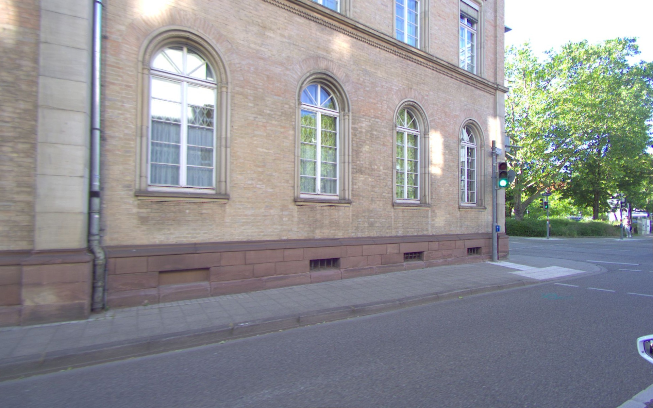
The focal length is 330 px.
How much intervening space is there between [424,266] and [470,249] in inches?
116

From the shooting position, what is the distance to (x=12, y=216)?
4501 millimetres

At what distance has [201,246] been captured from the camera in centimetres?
602

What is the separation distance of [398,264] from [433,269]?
37.6 inches

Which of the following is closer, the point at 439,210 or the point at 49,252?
the point at 49,252

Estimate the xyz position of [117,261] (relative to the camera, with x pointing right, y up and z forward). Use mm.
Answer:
(-3309, -834, 5250)

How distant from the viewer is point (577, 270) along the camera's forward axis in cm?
976

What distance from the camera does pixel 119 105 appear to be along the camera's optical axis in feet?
17.6

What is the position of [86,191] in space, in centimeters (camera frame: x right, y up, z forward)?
(-366, 22, 505)

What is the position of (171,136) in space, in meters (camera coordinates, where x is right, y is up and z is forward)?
(-2.90, 1.25, 6.17)

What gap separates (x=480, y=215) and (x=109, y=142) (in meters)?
10.8

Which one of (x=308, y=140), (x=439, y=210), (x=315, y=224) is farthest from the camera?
(x=439, y=210)

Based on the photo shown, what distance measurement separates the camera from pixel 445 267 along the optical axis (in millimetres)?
9196

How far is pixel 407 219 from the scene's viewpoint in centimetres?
934

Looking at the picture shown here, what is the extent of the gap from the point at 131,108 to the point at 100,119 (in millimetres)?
486

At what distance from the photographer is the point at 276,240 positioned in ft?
22.7

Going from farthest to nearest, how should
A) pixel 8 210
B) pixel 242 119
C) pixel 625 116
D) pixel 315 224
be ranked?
pixel 625 116 > pixel 315 224 > pixel 242 119 > pixel 8 210

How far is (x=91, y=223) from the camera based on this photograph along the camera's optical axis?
16.5ft

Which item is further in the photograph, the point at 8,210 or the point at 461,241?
the point at 461,241

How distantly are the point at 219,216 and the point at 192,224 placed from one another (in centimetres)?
50

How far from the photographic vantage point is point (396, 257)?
893cm

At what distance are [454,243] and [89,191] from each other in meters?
9.36

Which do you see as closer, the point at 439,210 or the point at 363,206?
the point at 363,206
